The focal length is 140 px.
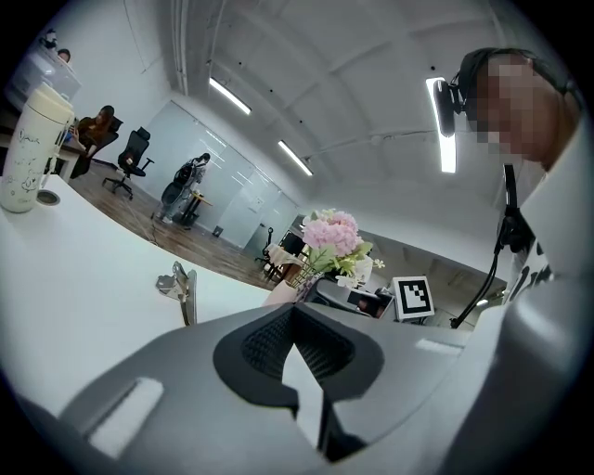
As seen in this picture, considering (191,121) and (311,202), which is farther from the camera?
(311,202)

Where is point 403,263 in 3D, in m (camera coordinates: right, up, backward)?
(4.253, -1.073, -4.675)

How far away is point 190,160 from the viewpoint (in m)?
2.107

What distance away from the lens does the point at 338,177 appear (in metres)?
4.350

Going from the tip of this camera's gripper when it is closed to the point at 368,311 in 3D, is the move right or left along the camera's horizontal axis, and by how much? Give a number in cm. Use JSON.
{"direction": "right", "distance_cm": 10.2}

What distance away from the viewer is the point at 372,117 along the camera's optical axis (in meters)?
2.066

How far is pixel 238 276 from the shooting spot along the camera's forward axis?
2392mm

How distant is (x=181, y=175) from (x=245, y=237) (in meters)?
2.671

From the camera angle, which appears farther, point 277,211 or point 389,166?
point 277,211

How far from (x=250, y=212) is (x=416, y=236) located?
4461 millimetres

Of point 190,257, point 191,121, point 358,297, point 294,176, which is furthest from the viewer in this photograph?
point 294,176

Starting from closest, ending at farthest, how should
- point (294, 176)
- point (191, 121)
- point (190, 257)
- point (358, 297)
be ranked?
point (358, 297) < point (190, 257) < point (191, 121) < point (294, 176)

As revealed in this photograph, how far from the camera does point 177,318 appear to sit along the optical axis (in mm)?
175

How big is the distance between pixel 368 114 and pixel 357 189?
2143 millimetres

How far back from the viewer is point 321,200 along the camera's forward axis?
477.5cm

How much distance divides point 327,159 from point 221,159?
311.1cm

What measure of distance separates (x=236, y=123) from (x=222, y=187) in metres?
1.990

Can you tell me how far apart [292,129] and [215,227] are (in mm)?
3508

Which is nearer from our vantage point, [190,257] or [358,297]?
[358,297]

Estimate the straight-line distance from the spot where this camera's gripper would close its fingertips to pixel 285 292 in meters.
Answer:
0.188

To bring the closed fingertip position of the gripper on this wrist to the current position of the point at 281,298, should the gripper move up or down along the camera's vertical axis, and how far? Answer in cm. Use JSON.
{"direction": "down", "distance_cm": 7.8}

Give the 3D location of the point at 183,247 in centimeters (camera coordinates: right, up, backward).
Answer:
(-180.1, -18.4, -190.3)

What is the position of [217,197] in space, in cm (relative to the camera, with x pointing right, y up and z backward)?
(-220.6, 110.4, -361.7)

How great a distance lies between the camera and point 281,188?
4735 mm

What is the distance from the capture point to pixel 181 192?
207.8 centimetres

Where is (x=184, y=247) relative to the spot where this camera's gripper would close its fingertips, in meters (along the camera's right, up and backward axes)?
(-1.813, -0.133, -1.819)

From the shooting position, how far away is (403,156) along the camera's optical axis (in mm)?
2393
